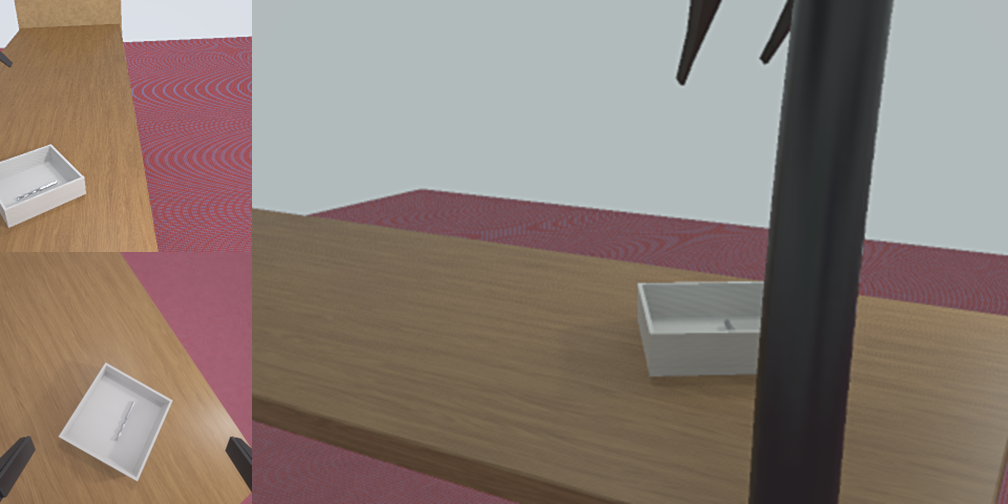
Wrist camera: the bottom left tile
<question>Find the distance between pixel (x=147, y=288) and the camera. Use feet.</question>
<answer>Around 5.6 ft.</answer>
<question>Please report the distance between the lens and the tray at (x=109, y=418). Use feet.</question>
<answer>About 1.3 ft from the camera.</answer>
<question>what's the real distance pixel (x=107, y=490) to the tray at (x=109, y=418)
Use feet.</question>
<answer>I get 0.5 ft.</answer>
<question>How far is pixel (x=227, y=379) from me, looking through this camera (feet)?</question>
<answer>5.1 ft.</answer>
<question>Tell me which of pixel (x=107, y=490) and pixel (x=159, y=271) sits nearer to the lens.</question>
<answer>Pixel (x=107, y=490), it seems.</answer>
